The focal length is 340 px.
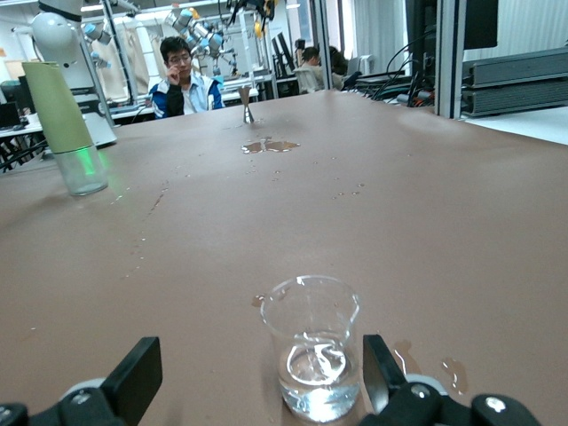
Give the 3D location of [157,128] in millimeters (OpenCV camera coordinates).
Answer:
(-552, -370, 1469)

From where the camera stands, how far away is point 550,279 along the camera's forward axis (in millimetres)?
250

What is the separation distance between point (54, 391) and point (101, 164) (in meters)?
0.54

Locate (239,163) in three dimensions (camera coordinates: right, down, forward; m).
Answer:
(-0.095, -0.103, 0.696)

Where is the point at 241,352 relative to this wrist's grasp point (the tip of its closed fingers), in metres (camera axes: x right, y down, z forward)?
(-0.019, 0.033, 0.066)

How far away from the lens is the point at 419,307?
0.803 feet

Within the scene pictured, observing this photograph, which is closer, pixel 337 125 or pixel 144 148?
pixel 337 125

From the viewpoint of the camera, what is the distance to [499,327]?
0.22m

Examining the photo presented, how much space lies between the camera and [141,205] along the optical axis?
1.778ft

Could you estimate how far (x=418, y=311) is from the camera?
24.1 centimetres

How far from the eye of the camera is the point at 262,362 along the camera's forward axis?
0.720 feet

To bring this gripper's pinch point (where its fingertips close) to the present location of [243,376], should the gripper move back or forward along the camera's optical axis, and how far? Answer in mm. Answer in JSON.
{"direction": "forward", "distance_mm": 47}

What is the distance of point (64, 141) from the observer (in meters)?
0.60

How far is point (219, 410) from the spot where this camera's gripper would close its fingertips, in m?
0.06

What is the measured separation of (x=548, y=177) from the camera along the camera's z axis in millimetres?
413

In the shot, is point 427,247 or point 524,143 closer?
point 427,247

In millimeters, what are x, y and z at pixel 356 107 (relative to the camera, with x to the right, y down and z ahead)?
(234, -355, 1142)

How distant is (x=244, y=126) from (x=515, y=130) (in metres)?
0.76

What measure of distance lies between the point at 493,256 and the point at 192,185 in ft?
1.54

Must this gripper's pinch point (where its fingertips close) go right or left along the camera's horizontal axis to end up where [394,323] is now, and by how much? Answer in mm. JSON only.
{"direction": "right", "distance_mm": 85}

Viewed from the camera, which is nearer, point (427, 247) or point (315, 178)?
point (427, 247)

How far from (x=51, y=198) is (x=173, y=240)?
16.07 inches

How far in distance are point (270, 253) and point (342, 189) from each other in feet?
0.59

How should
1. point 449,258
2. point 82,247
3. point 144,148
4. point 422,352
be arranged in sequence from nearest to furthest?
1. point 422,352
2. point 449,258
3. point 82,247
4. point 144,148

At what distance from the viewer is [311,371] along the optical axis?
191 mm

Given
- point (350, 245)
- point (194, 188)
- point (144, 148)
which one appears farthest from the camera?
point (144, 148)

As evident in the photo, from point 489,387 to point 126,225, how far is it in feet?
1.46
